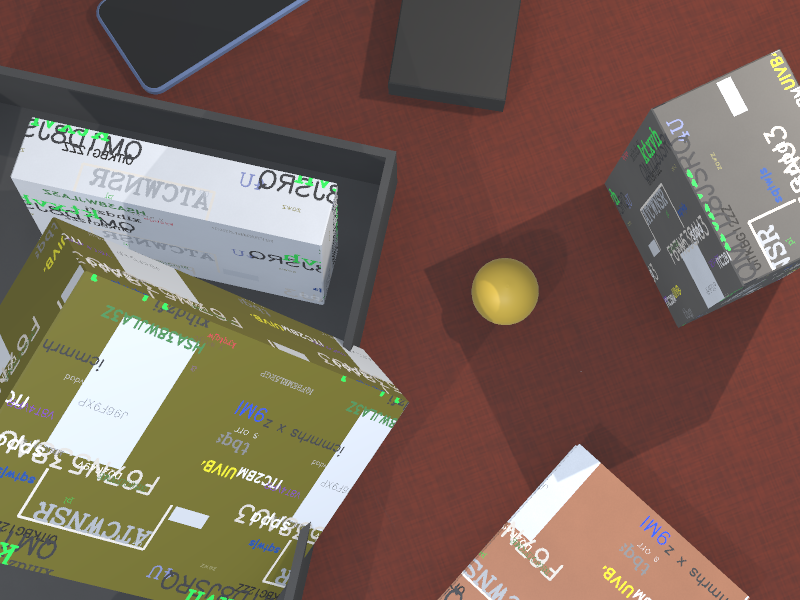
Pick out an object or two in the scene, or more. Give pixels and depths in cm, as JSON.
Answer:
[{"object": "box", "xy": [716, 188], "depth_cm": 66.9}]

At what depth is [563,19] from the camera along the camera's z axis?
2.794ft

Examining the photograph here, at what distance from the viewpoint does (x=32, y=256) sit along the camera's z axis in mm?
643

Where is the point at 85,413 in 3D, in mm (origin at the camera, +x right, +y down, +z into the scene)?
(-147, 53, 634)

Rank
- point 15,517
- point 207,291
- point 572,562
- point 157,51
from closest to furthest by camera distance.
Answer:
point 15,517 → point 207,291 → point 572,562 → point 157,51

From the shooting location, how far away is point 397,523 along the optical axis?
31.74 inches

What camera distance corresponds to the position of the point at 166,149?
2.431 feet

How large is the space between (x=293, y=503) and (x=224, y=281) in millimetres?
159

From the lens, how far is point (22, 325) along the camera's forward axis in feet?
2.052

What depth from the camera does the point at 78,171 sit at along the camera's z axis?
73.5 centimetres

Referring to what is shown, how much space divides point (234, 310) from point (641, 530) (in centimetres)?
27.8

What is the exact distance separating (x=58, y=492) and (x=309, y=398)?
0.432ft

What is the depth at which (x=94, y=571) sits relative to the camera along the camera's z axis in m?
0.681

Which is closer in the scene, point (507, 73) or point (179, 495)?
point (179, 495)

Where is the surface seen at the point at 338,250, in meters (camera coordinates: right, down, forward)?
(-0.038, -0.030, 0.828)

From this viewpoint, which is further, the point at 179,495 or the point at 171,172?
the point at 171,172

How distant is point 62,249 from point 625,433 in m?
0.362

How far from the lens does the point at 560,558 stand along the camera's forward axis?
784mm
